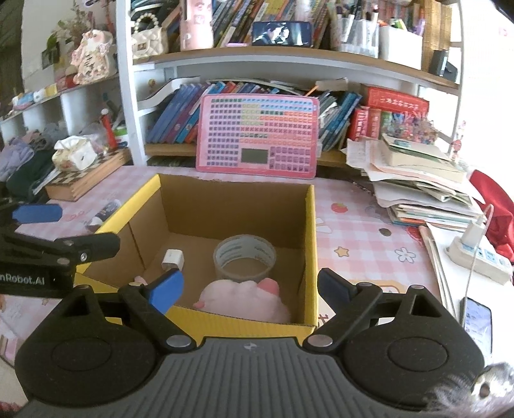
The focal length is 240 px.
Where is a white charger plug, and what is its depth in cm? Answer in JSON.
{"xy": [173, 259], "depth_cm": 32.3}
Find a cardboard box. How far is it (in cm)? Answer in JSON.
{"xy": [313, 241], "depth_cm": 21.7}
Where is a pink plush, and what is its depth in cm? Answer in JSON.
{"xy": [244, 299], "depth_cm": 21.3}
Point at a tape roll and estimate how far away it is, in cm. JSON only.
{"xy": [244, 249], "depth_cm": 34.6}
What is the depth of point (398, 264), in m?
0.34
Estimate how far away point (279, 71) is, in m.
0.66
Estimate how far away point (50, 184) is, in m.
0.51
